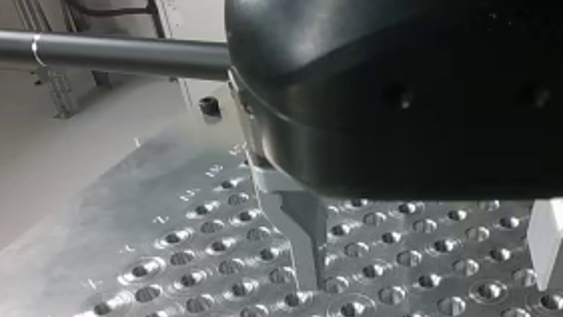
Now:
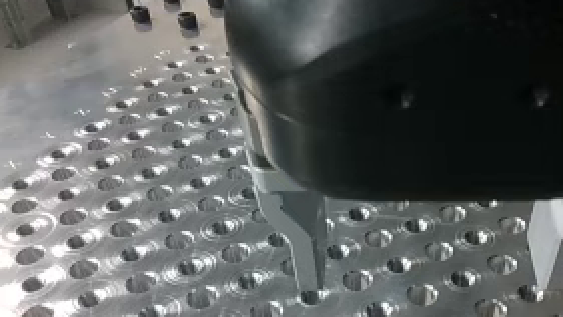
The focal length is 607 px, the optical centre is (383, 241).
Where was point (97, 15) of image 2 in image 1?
[140, 83]
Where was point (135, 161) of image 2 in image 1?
[221, 276]
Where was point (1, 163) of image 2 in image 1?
[78, 281]
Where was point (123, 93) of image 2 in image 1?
[201, 195]
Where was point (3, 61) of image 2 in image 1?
[51, 131]
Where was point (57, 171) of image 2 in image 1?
[140, 290]
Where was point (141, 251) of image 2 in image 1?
out of view
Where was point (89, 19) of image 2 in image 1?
[133, 87]
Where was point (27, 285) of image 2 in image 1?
out of view
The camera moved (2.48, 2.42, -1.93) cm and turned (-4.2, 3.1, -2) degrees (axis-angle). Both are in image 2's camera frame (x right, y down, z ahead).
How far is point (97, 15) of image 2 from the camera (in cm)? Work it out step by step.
Same point in image 1: (140, 83)
Lens distortion: small
Corrected for the turn = (140, 83) rotated by (4.2, -3.1, 2) degrees = (102, 21)
Shift in y = 21 - 15 = 6 px, too small to triangulate
Estimated depth ~ 211.5 cm
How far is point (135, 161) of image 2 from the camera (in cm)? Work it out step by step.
Same point in image 1: (221, 276)
Lens distortion: small
Corrected for the turn = (221, 276) rotated by (4.2, -3.1, 2) degrees = (185, 225)
Shift in y = 225 - 161 = 64 px
Pixels from centre = 225 - 241 = -16 px
Depth = (focal length * move down - pixels from centre * move ahead) / shift = (607 * 2.42 - (-16) * (-1.93)) / 64 = (1468.94 - 30.88) / 64 = 1438.06 / 64 = 22.5 cm
